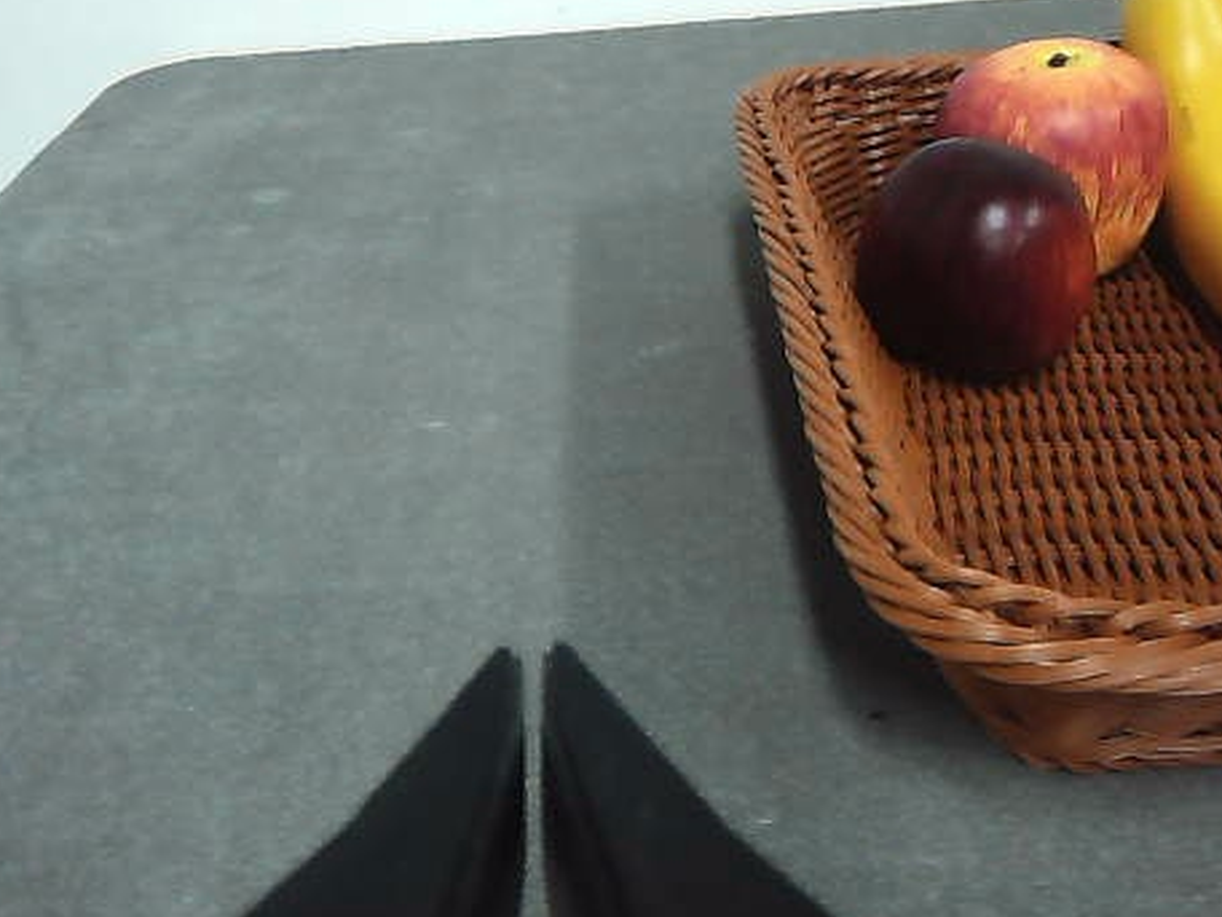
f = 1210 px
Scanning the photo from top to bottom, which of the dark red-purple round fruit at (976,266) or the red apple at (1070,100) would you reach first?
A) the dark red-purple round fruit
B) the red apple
B
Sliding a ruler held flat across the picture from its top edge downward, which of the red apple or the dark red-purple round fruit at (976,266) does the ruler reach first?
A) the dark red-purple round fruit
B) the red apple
B
